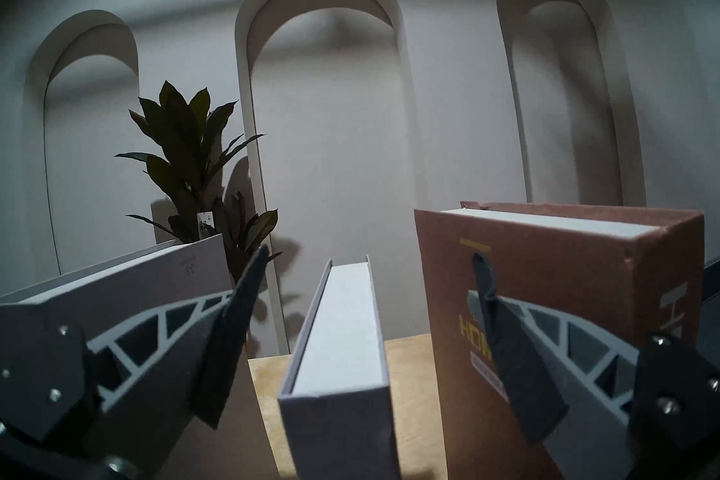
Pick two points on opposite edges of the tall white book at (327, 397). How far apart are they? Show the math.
Actual span ≈ 2.9 cm
Edges: (279, 404), (389, 390)
Apparent span = √((389 − 279)² + (404 − 390)²) = 111 px
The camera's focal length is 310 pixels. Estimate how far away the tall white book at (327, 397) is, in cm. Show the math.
Distance from the camera = focal length × actual span ÷ apparent span = 310 × 2.9 ÷ 111 = 8.1 cm
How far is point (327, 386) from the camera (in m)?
0.081
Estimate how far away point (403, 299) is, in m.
1.661
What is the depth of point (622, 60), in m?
1.524
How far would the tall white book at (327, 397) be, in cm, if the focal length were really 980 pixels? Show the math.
Distance from the camera = focal length × actual span ÷ apparent span = 980 × 2.9 ÷ 111 = 25.6 cm
